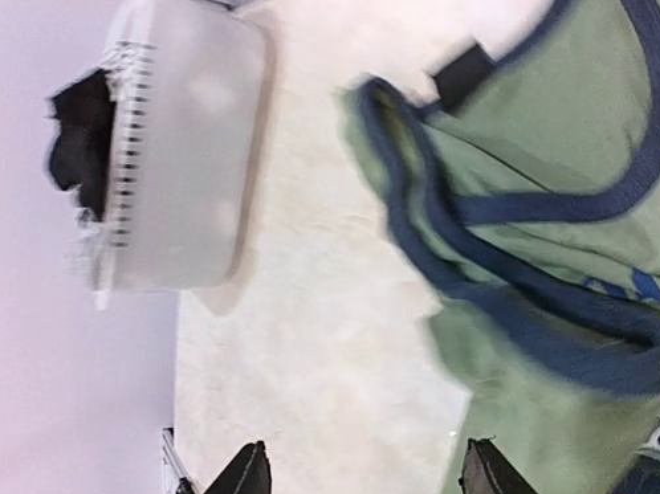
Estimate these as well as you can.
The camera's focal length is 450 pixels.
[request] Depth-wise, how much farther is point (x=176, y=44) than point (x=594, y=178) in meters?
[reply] About 0.182 m
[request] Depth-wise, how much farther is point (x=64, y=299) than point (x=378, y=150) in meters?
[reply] About 0.329 m
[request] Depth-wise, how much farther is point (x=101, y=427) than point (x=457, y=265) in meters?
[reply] About 0.448 m
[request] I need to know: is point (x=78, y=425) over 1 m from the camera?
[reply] No
